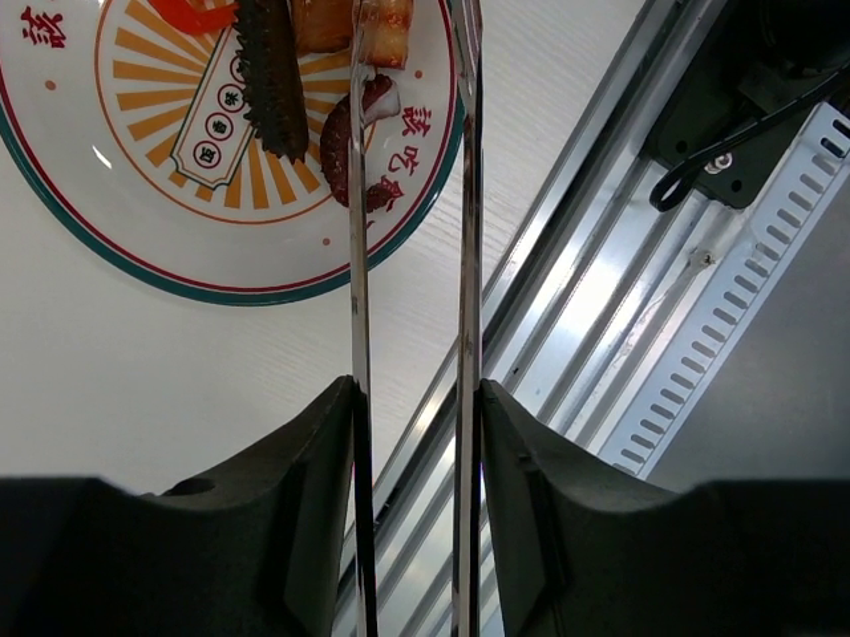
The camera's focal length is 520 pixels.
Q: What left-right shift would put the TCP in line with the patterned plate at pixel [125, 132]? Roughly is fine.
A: Probably 14 centimetres left.
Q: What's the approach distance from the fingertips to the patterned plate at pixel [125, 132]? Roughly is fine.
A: The patterned plate at pixel [125, 132] is 13 centimetres ahead.
